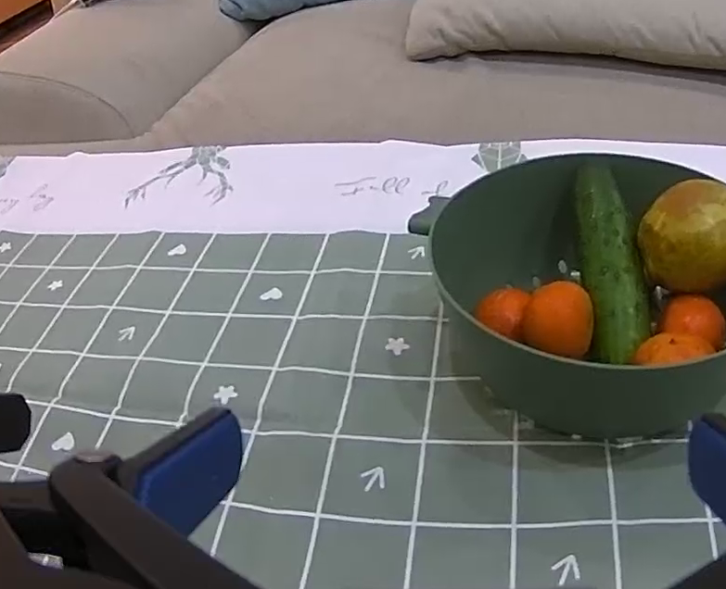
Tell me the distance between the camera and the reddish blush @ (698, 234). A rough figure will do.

13 in

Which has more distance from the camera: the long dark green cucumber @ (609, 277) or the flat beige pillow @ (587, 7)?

the flat beige pillow

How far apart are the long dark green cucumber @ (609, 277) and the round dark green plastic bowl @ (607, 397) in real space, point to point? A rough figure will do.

4 in

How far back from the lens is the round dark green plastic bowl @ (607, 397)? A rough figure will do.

12 in

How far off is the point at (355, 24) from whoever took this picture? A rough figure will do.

37 in

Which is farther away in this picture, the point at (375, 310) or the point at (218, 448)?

the point at (375, 310)

